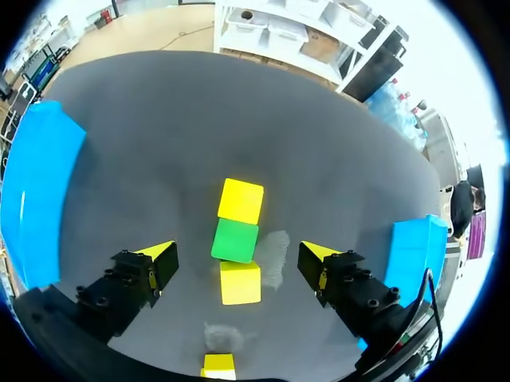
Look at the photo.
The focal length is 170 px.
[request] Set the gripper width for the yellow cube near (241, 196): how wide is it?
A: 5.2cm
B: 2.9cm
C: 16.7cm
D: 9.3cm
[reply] B
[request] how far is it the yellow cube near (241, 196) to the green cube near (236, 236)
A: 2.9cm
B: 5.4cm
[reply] A
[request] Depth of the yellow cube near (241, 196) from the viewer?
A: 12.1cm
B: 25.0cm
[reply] A
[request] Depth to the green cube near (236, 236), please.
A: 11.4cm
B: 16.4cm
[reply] A
